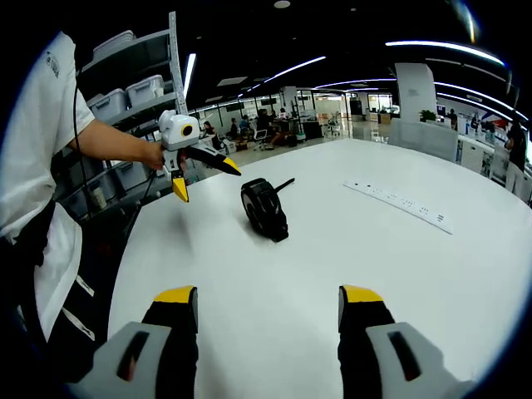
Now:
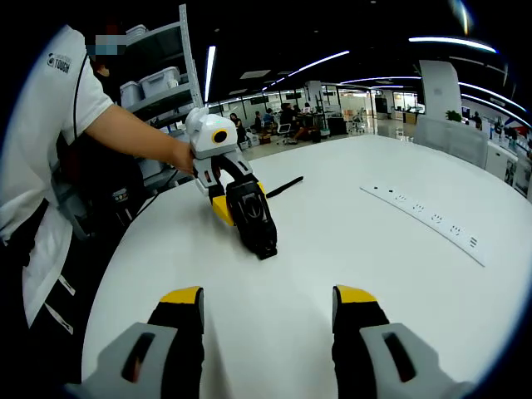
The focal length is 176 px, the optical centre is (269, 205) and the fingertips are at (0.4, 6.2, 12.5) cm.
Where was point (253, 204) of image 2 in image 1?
[270, 197]
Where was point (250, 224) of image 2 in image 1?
[267, 216]
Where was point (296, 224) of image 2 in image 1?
[290, 224]
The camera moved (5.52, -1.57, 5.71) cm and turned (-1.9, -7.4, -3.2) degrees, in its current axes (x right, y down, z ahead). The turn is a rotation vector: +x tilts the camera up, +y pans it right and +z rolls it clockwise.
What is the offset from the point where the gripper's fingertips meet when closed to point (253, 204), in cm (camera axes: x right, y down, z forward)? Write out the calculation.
In image 1: (270, 197)
Lens distortion: small
With the camera's turn undone = (270, 197) rotated by (1.9, 7.4, 3.2) degrees = (294, 192)
Disparity in x = 294 − 253 = 41 px
Pixels from centre = 294 − 269 = 25 px
Depth = (focal length × move right − pixels from centre × move ahead) ÷ disparity = (176 × 5.52 − 25 × 5.71) ÷ 41 = (971.52 − 142.75) ÷ 41 = 828.77 ÷ 41 = 20.2 cm
Right of the camera = (x − centre x) × depth ÷ focal length = (253 − 269) × 20.2 ÷ 176 = -1.8 cm
Down from the camera = (y − centre y) × depth ÷ focal length = (204 − 205) × 20.2 ÷ 176 = -0.1 cm
From the fingertips = (right, down, depth) − fingertips = (-1.8, -0.1, 20.2) − (0.4, 6.2, 12.5) = (-2.2, -6.3, 7.7) cm
Between the fingers? no
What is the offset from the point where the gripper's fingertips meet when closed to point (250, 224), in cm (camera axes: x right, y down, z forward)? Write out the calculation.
In image 1: (267, 216)
Lens distortion: small
With the camera's turn undone = (267, 216) rotated by (1.9, 7.4, 3.2) degrees = (289, 211)
Disparity in x = 289 − 250 = 39 px
Pixels from centre = 289 − 269 = 20 px
Depth = (focal length × move right − pixels from centre × move ahead) ÷ disparity = (176 × 5.52 − 20 × 5.71) ÷ 39 = (971.52 − 114.2) ÷ 39 = 857.32 ÷ 39 = 22.0 cm
Right of the camera = (x − centre x) × depth ÷ focal length = (250 − 269) × 22.0 ÷ 176 = -2.4 cm
Down from the camera = (y − centre y) × depth ÷ focal length = (224 − 205) × 22.0 ÷ 176 = 2.4 cm
From the fingertips = (right, down, depth) − fingertips = (-2.4, 2.4, 22.0) − (0.4, 6.2, 12.5) = (-2.8, -3.8, 9.5) cm
Between the fingers? no
